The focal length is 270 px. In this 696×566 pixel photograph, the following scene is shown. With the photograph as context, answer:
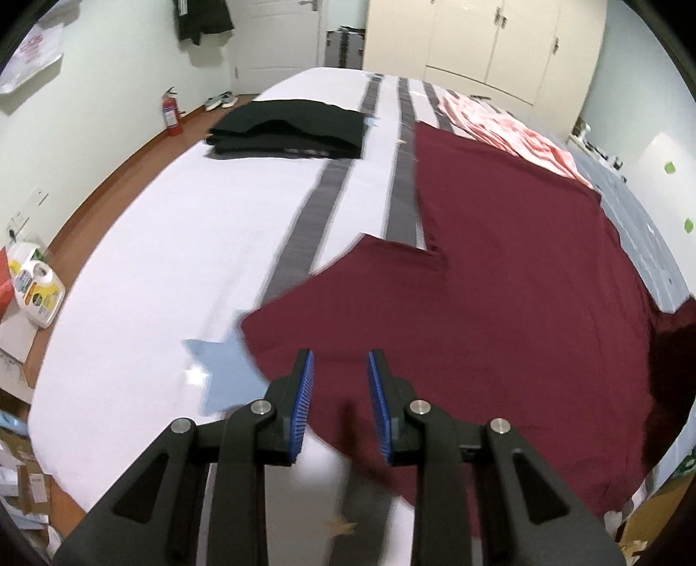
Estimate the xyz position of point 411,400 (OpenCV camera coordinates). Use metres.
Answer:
(0.024, 0.039, 0.082)

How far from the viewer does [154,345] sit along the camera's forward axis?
208mm

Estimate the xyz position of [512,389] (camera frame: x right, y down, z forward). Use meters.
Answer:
(0.156, 0.096, 0.194)

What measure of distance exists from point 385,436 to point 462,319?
195mm

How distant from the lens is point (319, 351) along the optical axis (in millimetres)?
216

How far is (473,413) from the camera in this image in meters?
0.183

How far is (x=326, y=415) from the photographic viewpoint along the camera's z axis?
188mm

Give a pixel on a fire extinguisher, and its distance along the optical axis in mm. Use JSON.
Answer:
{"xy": [171, 111], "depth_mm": 1274}

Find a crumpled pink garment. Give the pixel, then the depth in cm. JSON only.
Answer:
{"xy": [504, 126], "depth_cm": 57.2}

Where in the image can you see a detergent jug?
[38, 289]

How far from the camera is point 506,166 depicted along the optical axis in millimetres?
450

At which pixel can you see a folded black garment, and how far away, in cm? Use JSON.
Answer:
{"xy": [291, 129], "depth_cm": 36.8}

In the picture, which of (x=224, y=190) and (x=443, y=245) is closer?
(x=443, y=245)

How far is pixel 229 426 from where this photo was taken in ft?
0.219

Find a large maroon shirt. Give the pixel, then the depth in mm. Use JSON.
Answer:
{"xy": [500, 278], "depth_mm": 267}

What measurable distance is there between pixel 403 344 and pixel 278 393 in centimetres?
15.7

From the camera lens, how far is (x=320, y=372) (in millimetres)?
207

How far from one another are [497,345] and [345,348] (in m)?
0.147

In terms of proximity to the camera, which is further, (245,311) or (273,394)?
(245,311)

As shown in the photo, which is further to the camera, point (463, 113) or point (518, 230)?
point (463, 113)

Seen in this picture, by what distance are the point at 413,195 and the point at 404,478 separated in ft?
1.099

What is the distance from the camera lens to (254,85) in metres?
1.876
